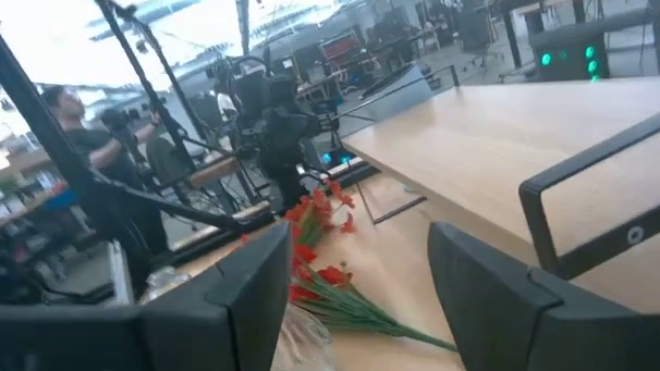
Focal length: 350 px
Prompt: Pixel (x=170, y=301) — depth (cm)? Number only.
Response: 5.9

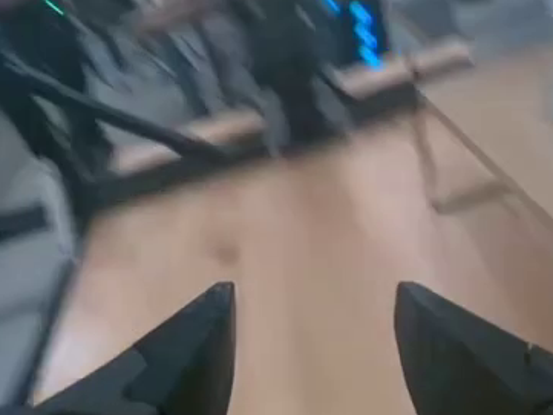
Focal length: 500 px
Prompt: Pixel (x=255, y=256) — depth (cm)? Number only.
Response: 55.4

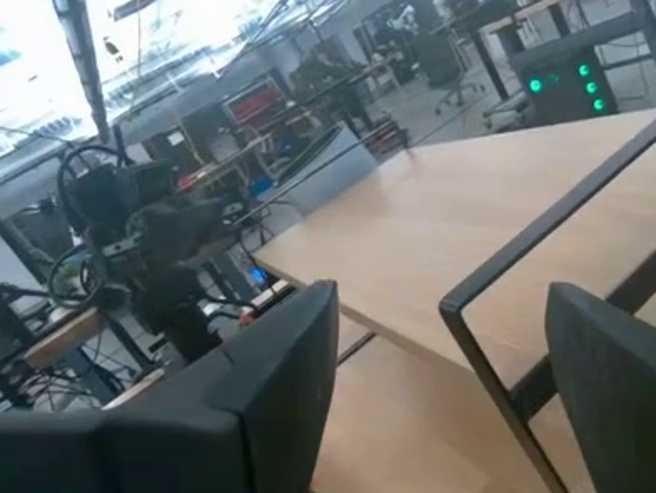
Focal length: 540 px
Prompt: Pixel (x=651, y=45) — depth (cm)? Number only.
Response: 295.4

